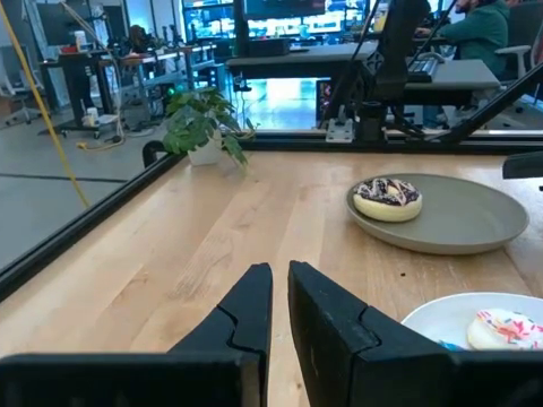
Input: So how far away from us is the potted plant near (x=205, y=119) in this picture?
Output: 619 millimetres
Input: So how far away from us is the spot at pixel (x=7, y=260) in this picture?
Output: 1653 millimetres
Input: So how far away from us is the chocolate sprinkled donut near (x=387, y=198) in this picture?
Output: 445 millimetres
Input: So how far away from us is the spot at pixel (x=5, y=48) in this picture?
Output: 3873 millimetres
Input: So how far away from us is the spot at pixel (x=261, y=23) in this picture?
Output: 1159 millimetres
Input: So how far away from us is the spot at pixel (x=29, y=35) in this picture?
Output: 3372 millimetres
